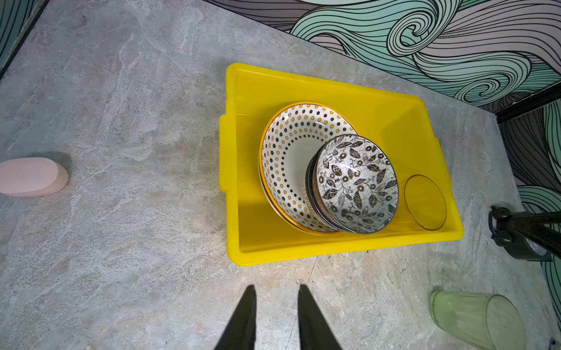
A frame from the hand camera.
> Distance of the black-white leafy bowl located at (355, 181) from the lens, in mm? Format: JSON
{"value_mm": 288}
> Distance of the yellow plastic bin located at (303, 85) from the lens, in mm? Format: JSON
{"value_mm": 301}
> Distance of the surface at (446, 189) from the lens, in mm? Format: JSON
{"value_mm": 325}
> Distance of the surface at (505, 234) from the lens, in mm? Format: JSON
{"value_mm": 459}
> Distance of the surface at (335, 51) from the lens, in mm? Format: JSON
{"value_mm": 514}
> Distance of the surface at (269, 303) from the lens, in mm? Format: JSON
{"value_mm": 290}
